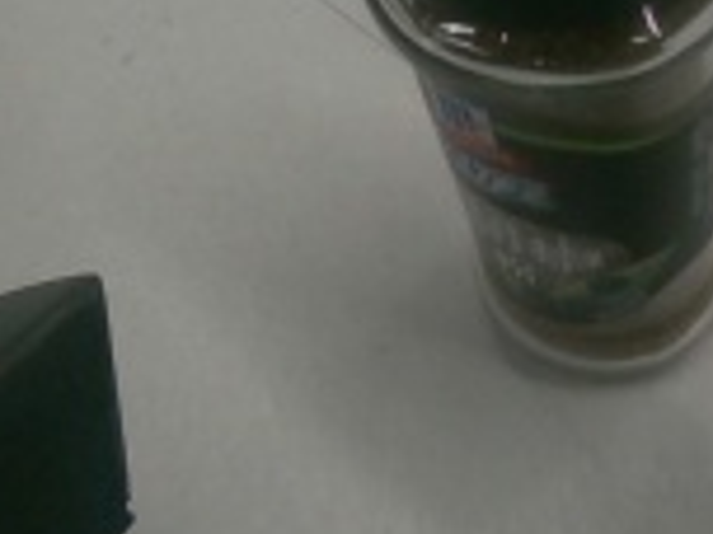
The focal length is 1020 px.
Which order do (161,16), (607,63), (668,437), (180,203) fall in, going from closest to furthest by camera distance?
(607,63) → (668,437) → (180,203) → (161,16)

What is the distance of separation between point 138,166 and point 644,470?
112mm

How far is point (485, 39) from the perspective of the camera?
3.70 inches

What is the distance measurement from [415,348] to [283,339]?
23 millimetres

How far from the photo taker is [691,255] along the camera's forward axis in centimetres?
13.2

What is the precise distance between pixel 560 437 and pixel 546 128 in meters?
0.068

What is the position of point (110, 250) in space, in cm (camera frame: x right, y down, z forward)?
(-4.4, -0.3, 19.6)

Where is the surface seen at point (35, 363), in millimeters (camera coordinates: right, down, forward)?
(-24, 7, 82)

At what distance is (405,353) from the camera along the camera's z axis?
0.553 feet

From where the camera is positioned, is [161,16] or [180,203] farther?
[161,16]

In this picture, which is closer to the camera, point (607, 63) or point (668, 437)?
point (607, 63)

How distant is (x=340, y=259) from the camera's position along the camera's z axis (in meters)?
0.181

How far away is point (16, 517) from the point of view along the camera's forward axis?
7.9cm

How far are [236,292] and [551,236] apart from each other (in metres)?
0.077

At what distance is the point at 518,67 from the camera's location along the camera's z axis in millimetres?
95

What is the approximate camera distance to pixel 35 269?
0.650 feet

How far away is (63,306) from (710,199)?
0.256 feet

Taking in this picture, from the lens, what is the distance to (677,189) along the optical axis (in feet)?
0.376

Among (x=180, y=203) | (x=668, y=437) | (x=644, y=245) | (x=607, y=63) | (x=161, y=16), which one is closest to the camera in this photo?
(x=607, y=63)

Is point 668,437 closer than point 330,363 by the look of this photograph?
Yes

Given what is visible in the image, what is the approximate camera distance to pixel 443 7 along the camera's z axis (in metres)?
0.093

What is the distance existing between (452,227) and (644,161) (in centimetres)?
7.2

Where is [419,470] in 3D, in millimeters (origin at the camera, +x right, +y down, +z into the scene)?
(10, 31, 158)
